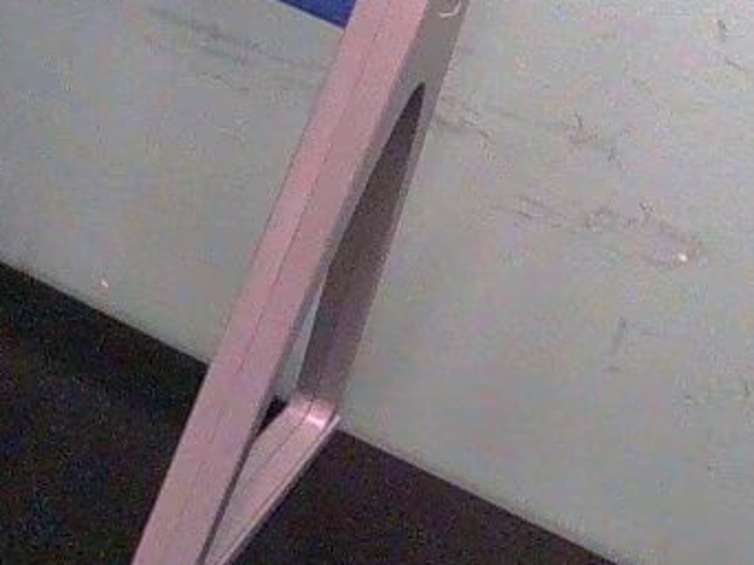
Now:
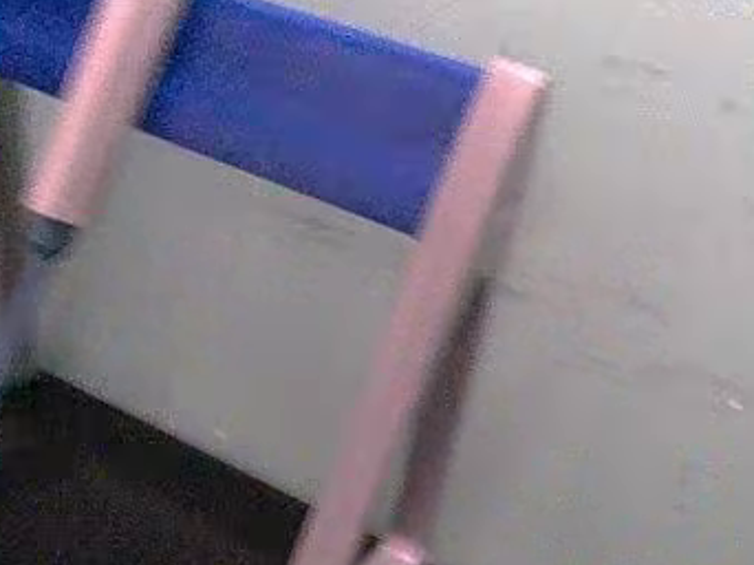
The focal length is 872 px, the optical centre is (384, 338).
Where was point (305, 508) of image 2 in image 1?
[195, 363]
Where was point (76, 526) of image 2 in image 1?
out of view
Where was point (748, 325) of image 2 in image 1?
[704, 168]
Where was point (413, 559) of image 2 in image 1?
[320, 422]
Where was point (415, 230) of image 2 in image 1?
[344, 18]
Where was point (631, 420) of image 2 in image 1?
[566, 272]
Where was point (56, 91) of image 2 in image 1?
out of view
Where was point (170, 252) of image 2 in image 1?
[33, 60]
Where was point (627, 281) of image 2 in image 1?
[574, 112]
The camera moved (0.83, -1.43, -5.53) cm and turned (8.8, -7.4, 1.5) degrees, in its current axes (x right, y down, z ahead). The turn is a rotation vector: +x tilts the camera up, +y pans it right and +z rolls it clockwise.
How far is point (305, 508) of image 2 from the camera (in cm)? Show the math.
In image 1: (195, 363)
Lens distortion: small
With the camera's turn undone = (195, 363) rotated by (-8.8, 7.4, -1.5) degrees = (311, 501)
Shift in y = 501 - 508 = -7 px, too small to triangulate
Estimated depth ≈ 50.8 cm
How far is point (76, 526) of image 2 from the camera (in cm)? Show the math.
In image 1: out of view, so can't triangulate
Estimated depth ≈ 44.0 cm
